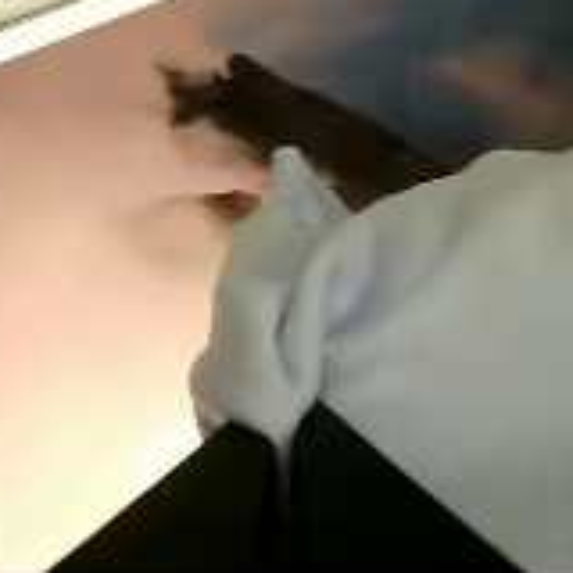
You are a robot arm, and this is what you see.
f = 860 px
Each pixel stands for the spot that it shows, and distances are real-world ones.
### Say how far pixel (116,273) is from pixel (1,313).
~10.0 cm

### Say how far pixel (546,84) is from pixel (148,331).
~38.0 cm

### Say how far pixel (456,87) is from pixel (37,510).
~46.2 cm

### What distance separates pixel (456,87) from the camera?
~69.9 cm

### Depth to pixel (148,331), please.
~66.7 cm

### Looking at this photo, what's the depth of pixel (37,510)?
~62.5 cm

